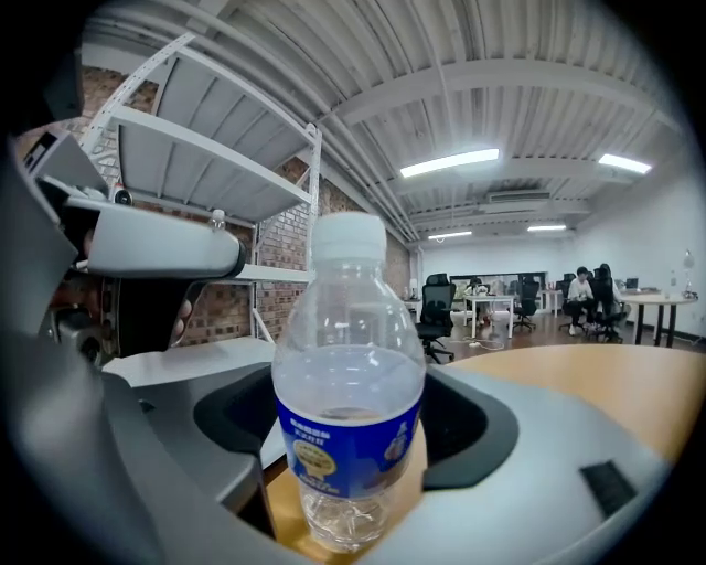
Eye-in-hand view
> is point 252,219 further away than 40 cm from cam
yes
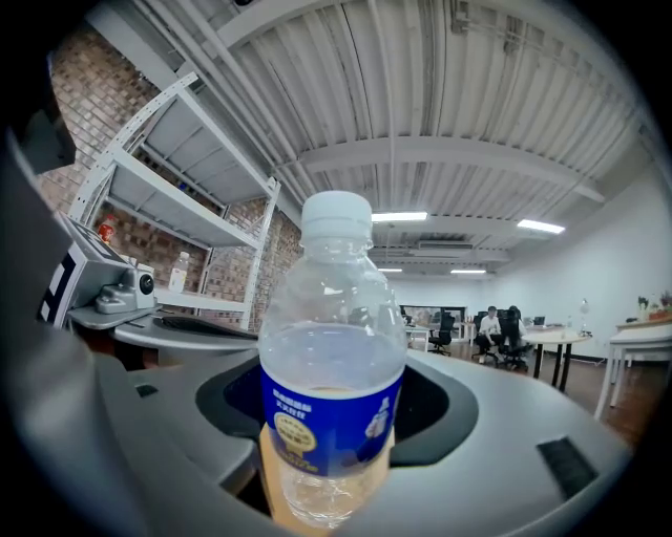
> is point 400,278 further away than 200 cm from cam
yes
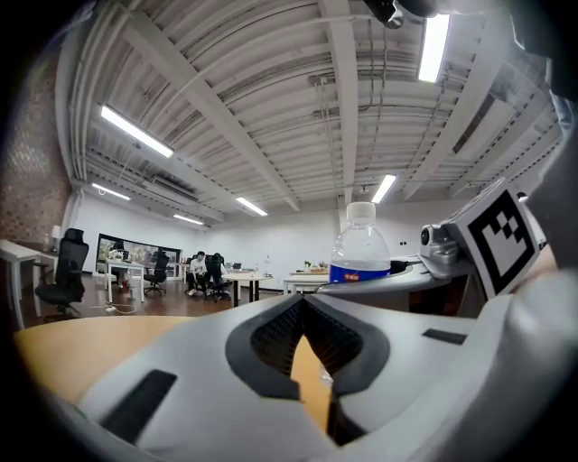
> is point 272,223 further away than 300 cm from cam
yes
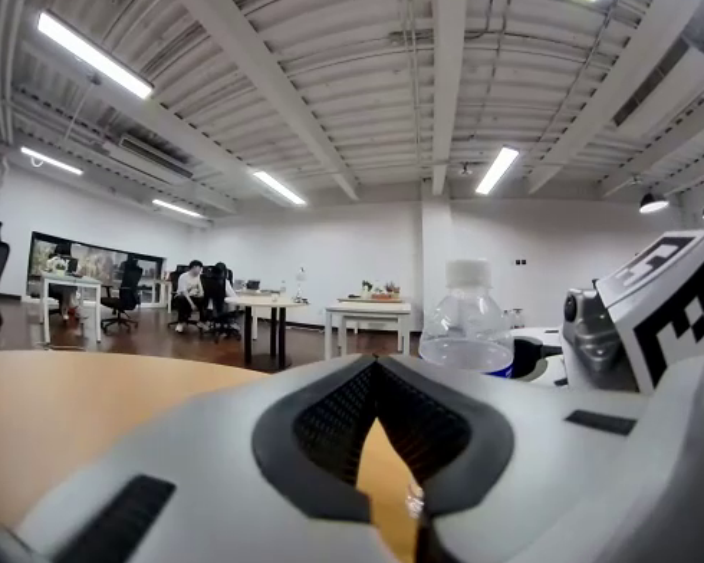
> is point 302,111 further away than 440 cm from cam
no
